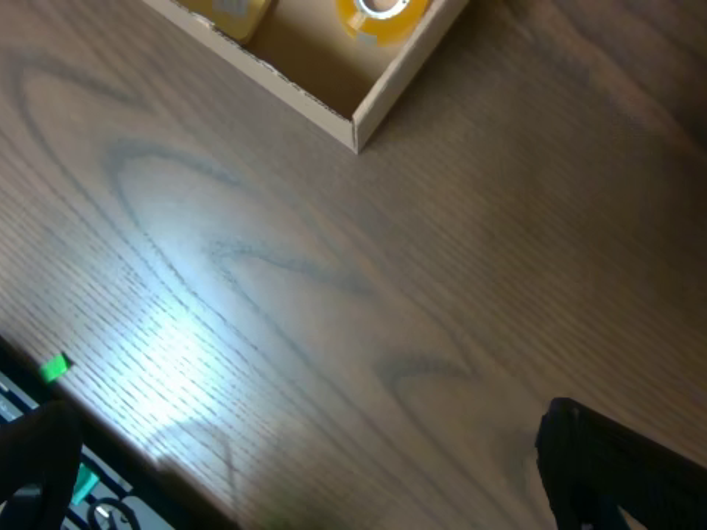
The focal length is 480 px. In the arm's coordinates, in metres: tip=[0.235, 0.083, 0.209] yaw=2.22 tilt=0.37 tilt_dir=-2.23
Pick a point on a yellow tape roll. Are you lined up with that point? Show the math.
Yellow tape roll: pixel (383, 27)
Going straight down, the gripper lands at: (338, 291)
Offset right in the image ≈ 0.027 m
Offset up in the image ≈ 0.159 m
Image right, in the arm's axes = (cos(yaw), sin(yaw)) = (cos(2.22), sin(2.22)) = (-0.605, 0.797)
Image up, in the arm's axes = (-sin(yaw), cos(yaw)) = (-0.797, -0.605)
Move = offset right · image right + offset up · image up = 0.027 · (-0.605, 0.797) + 0.159 · (-0.797, -0.605) = (-0.143, -0.075) m
Goal = tip + move = (0.235, 0.083) + (-0.143, -0.075) = (0.092, 0.008) m
Length of the move = √((-0.143)² + (-0.075)²) = 0.161 m
Lined up (within 0.02 m)? 0.161 ≥ 0.02, so no
